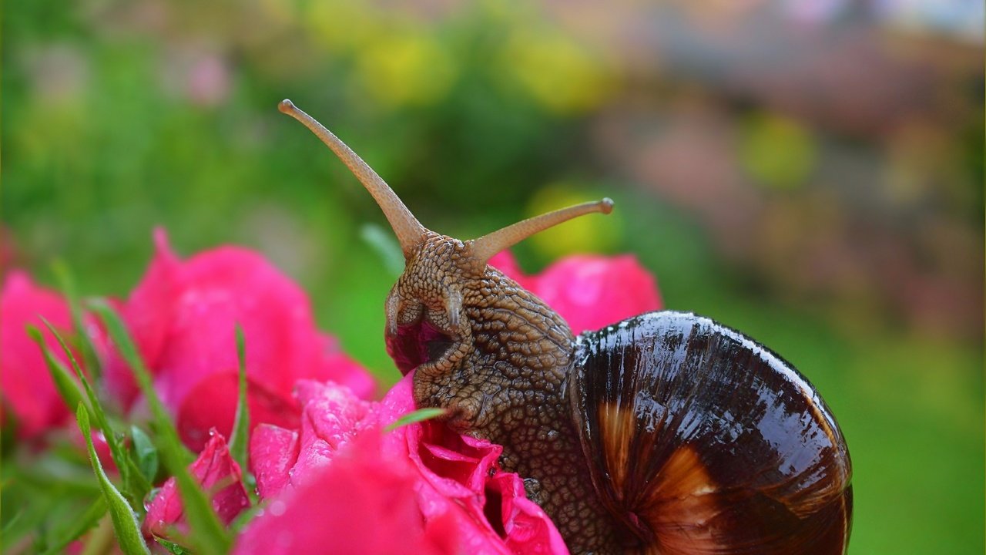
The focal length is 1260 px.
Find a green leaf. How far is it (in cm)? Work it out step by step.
Location: (111, 435)
Endpoints: (43, 319), (142, 510)
Span in the image = sqrt((142 - 43)**2 + (510 - 319)**2) = 215 px
Physical span ~ 2.0 cm
Distance = focal length * physical span / span in the image = 1260 * 2.0 / 215 = 11.7 cm
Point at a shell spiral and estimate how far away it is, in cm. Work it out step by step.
Location: (709, 441)
Endpoints: (577, 354), (847, 531)
Span in the image = sqrt((847 - 577)**2 + (531 - 354)**2) = 323 px
Physical span ~ 3.3 cm
Distance = focal length * physical span / span in the image = 1260 * 3.3 / 323 = 12.9 cm
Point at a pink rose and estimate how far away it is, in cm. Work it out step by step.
Location: (208, 348)
Endpoints: (122, 311), (373, 385)
Span in the image = sqrt((373 - 122)**2 + (385 - 311)**2) = 262 px
Physical span ~ 3.1 cm
Distance = focal length * physical span / span in the image = 1260 * 3.1 / 262 = 14.9 cm
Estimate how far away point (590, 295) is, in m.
0.154
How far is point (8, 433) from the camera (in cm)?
15.7
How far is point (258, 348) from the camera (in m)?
0.147
